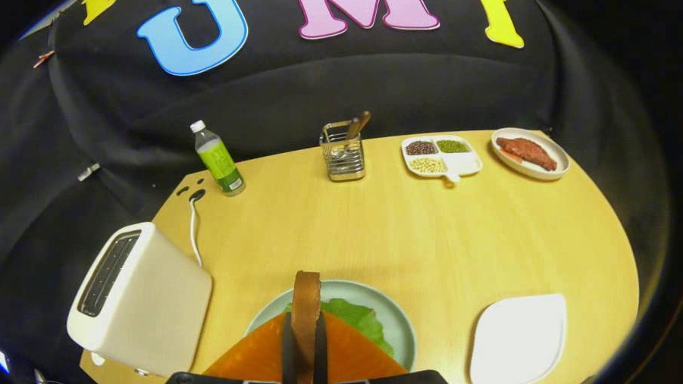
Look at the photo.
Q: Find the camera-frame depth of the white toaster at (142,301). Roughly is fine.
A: 183 mm.
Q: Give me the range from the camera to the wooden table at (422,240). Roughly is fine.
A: 347 mm.
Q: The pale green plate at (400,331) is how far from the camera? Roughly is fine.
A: 238 mm.
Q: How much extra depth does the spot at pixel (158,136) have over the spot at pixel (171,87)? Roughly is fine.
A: 116 mm.
